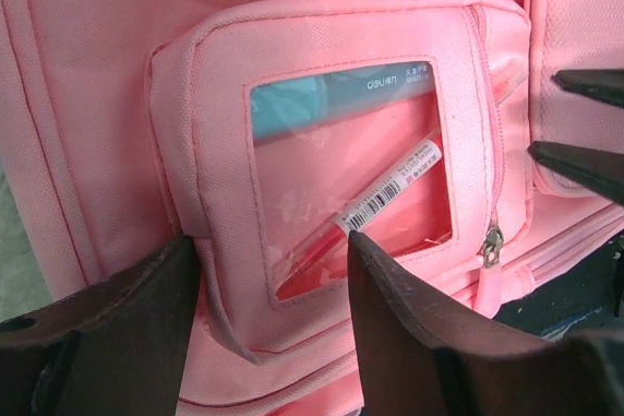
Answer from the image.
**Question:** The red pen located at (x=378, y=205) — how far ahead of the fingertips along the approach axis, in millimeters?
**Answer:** Still 18 millimeters.

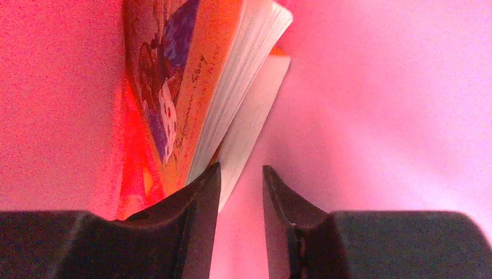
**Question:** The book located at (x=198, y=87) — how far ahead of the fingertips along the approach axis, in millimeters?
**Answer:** Still 15 millimeters.

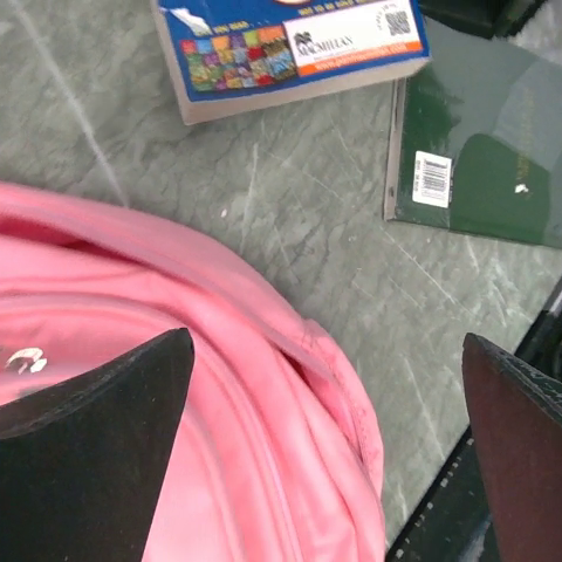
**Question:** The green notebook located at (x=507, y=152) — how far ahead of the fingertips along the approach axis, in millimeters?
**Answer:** Still 244 millimeters.

